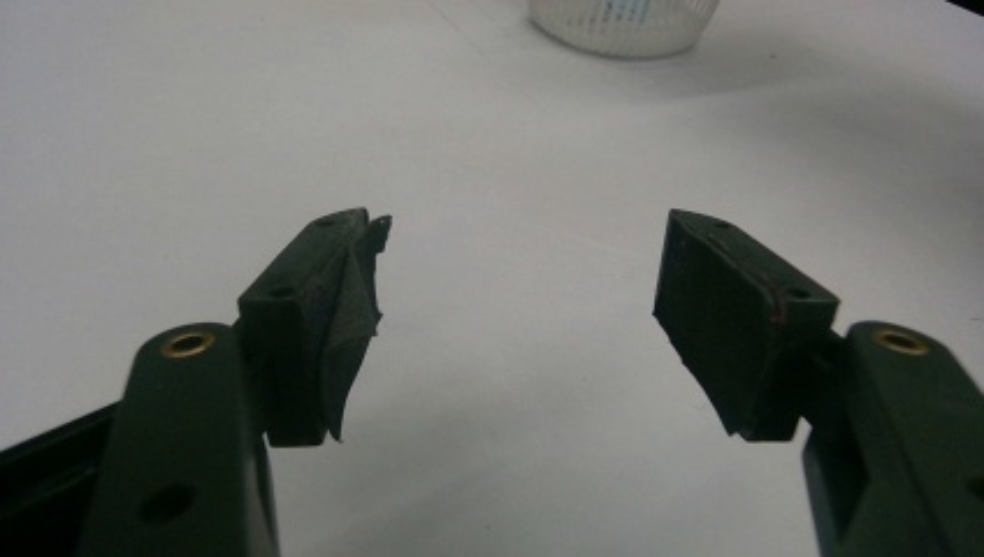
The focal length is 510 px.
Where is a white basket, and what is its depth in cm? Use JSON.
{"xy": [616, 29], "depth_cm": 30.1}
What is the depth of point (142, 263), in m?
0.169
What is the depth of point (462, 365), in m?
0.160
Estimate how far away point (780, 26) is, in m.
0.399
